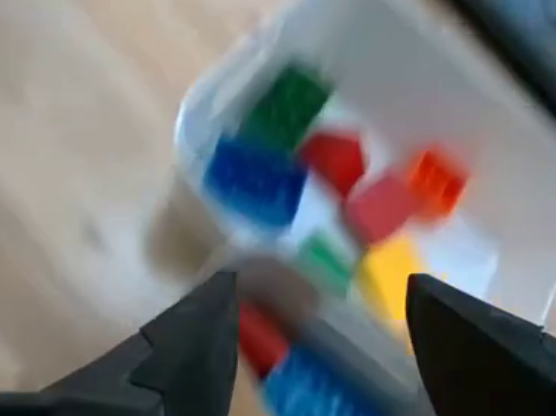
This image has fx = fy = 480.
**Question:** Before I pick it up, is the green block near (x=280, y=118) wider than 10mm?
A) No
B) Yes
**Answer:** B)

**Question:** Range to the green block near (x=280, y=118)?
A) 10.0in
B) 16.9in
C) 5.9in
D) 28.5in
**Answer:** A)

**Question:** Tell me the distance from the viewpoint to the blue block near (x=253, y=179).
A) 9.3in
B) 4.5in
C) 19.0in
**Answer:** A)

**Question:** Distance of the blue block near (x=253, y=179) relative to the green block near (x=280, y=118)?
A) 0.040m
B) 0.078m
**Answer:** A)

